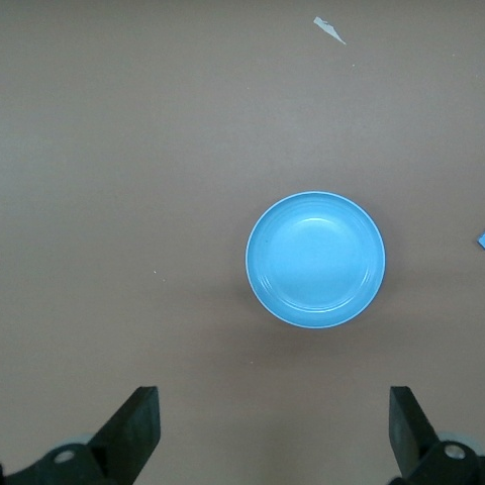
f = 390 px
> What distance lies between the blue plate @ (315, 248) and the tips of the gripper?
I'd put it at 411 mm.
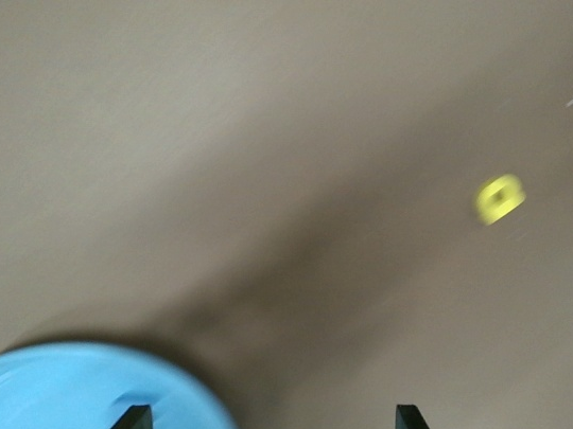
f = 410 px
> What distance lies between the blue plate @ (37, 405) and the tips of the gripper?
I'd put it at 173 mm.
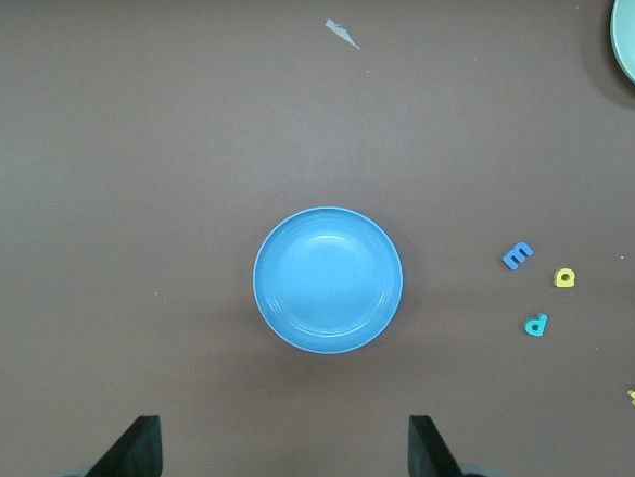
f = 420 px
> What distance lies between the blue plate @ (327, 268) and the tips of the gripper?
I'd put it at 411 mm.
